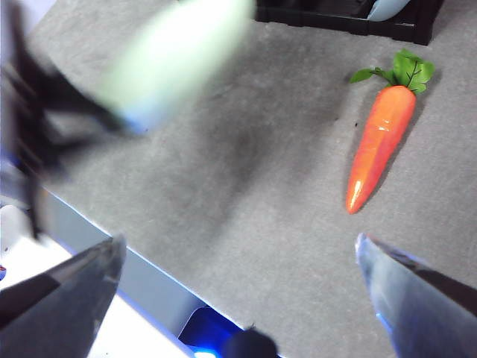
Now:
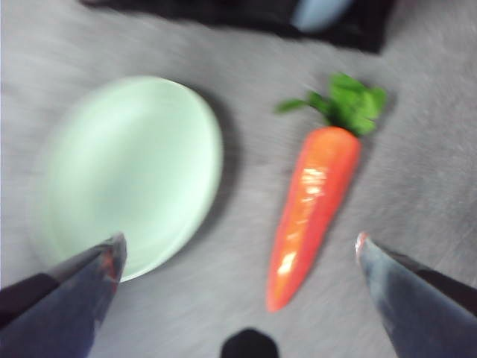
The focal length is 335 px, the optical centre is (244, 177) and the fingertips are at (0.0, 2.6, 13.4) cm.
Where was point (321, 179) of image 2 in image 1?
[387, 120]
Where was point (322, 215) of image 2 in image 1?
[387, 146]
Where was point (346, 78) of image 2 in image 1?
[406, 52]
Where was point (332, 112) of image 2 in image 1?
[394, 77]
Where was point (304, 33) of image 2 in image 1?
[370, 29]
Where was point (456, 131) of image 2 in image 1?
out of view
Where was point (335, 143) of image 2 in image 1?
[398, 96]
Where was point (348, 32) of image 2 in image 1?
[406, 26]
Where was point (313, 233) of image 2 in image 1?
[380, 158]
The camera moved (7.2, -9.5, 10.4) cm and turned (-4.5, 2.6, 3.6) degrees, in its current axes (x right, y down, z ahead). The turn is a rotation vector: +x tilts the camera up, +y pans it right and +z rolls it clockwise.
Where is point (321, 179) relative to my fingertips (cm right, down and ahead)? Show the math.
In image 1: (387, 120)
Lens distortion: small
Without the rotation = (387, 120) rotated by (4.5, -2.6, -3.6) degrees = (367, 85)
Shift in y = 85 - 179 = -94 px
Pixels from centre = 85 - 177 = -92 px
Depth = (focal length * move down - pixels from centre * move ahead) / shift = (335 * (-9.5) - (-92) * 10.4) / (-94) = (-3182.5 - (-956.8)) / (-94) = -2225.7 / (-94) = 23.7 cm
Right of the camera = (x - centre x) * depth / focal length = (321 - 244) * 23.7 / 335 = 5.4 cm
Down from the camera = (y - centre y) * depth / focal length = (179 - 177) * 23.7 / 335 = 0.1 cm
Offset = (right, down, depth) - fingertips = (5.4, 0.1, 23.7) - (0.0, 2.6, 13.4) = (5.4, -2.5, 10.3) cm
Between the fingers? no
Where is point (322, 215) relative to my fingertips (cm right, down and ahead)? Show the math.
In image 1: (387, 146)
Lens distortion: small
Without the rotation = (387, 146) rotated by (4.5, -2.6, -3.6) degrees = (368, 112)
Shift in y = 112 - 215 = -103 px
Pixels from centre = 112 - 177 = -65 px
Depth = (focal length * move down - pixels from centre * move ahead) / shift = (335 * (-9.5) - (-65) * 10.4) / (-103) = (-3182.5 - (-676)) / (-103) = -2506.5 / (-103) = 24.3 cm
Right of the camera = (x - centre x) * depth / focal length = (322 - 244) * 24.3 / 335 = 5.7 cm
Down from the camera = (y - centre y) * depth / focal length = (215 - 177) * 24.3 / 335 = 2.8 cm
Offset = (right, down, depth) - fingertips = (5.7, 2.8, 24.3) - (0.0, 2.6, 13.4) = (5.7, 0.2, 10.9) cm
Between the fingers? no
